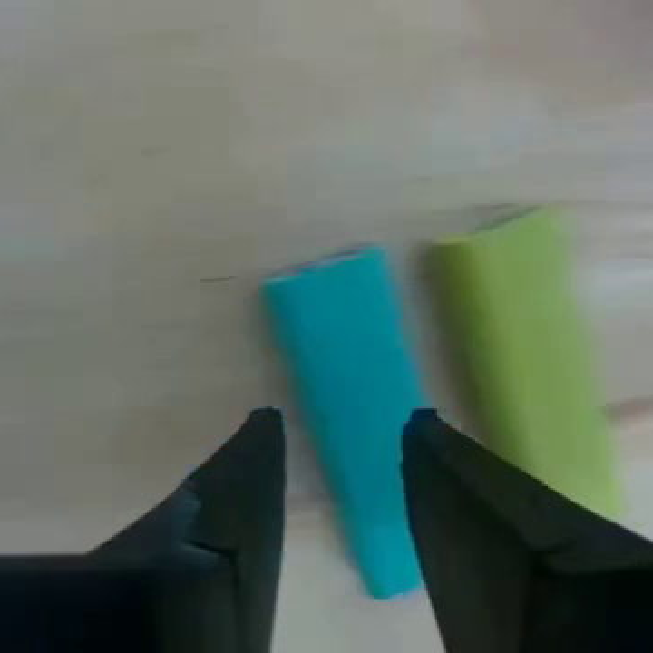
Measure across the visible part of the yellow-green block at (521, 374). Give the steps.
True size ≈ 2.8 cm
Edges: (467, 387), (592, 358)
Size in pixels = √((592 − 467)² + (387 − 358)²) = 128 px
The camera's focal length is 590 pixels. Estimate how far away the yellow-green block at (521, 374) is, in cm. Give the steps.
Depth = focal length × true size / size in pixels = 590 × 2.8 / 128 = 12.9 cm
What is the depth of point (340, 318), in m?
0.114
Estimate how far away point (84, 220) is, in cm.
11.6
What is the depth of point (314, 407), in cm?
11.9
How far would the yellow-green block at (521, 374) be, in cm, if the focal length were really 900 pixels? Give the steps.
Depth = focal length × true size / size in pixels = 900 × 2.8 / 128 = 19.7 cm
